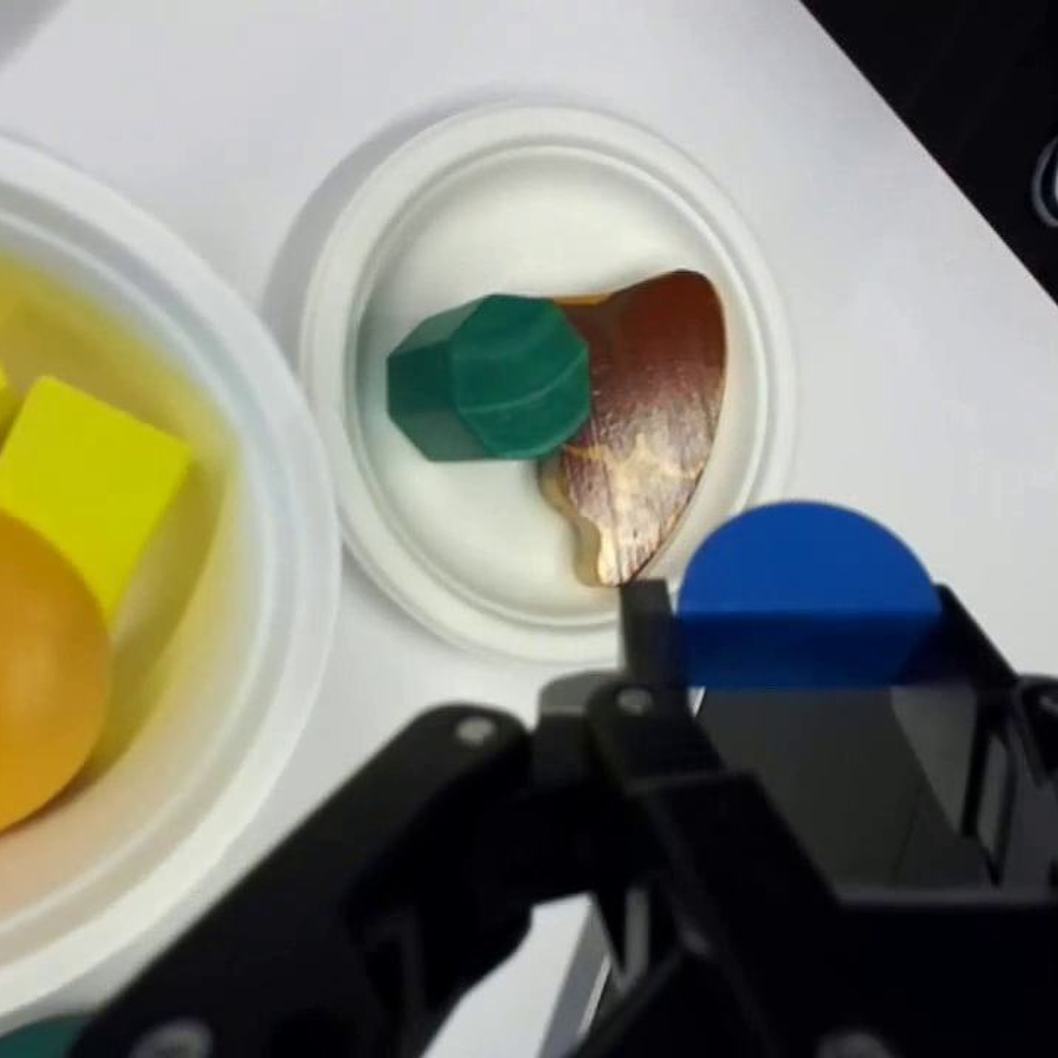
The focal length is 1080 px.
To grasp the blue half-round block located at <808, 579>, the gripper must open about 3.9 cm.
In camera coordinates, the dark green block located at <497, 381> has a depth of 25.0 cm.
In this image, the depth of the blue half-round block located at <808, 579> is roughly 15.7 cm.
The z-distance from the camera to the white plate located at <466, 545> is 29.0 cm.
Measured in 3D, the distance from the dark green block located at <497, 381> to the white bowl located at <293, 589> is 6.9 cm.
